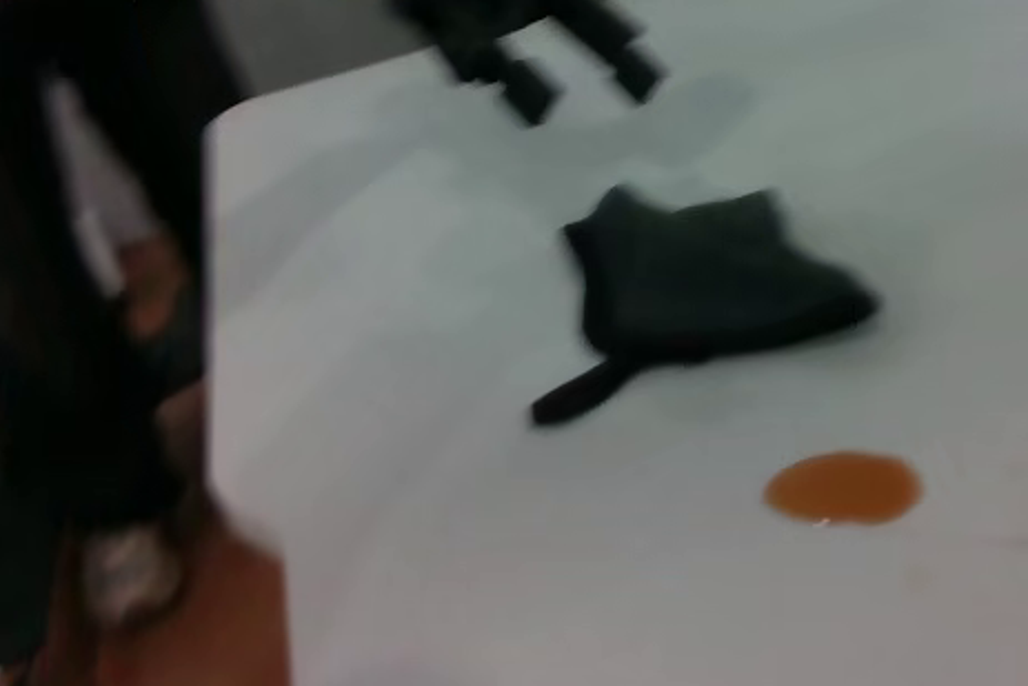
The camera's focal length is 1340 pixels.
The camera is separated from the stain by 0.431 metres.
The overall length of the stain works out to 0.050 metres.
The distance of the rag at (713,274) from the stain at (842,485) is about 0.119 metres.
